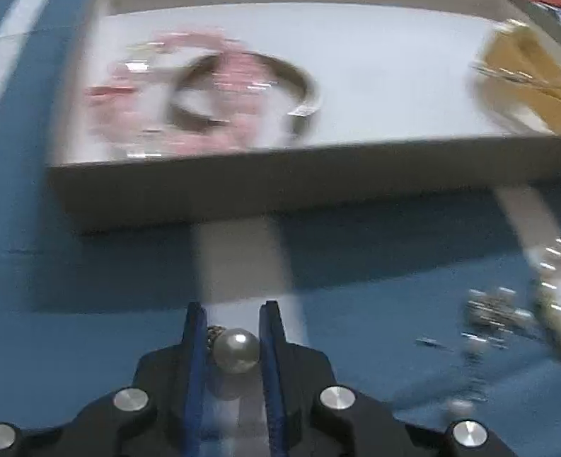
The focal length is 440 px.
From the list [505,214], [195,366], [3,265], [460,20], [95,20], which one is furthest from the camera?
[460,20]

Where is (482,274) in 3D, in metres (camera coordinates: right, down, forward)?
(0.077, 0.018, 0.153)

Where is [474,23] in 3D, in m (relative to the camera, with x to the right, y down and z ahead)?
(0.160, -0.161, 0.297)

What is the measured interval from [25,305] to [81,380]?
34mm

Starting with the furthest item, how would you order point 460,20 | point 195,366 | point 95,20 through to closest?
1. point 460,20
2. point 95,20
3. point 195,366

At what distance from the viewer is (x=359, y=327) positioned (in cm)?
13.6

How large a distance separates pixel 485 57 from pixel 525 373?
18.2 centimetres

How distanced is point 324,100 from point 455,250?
0.316ft

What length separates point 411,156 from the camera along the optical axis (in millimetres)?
146

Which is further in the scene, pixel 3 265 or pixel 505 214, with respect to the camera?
pixel 505 214

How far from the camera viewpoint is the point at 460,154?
15.2 cm

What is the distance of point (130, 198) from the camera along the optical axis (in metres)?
0.133

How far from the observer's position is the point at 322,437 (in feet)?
0.245

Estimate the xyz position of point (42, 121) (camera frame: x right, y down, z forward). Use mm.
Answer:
(-113, -51, 180)

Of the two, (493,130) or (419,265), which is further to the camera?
(493,130)

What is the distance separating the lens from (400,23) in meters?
0.274

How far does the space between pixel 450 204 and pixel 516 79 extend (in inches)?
3.98

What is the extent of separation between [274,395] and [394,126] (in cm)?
15.1

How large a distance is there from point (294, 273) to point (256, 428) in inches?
2.10

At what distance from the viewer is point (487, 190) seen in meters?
0.180

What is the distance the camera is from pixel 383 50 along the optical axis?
245mm

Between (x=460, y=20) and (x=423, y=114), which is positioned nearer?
(x=423, y=114)

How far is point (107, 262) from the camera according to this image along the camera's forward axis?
140 millimetres
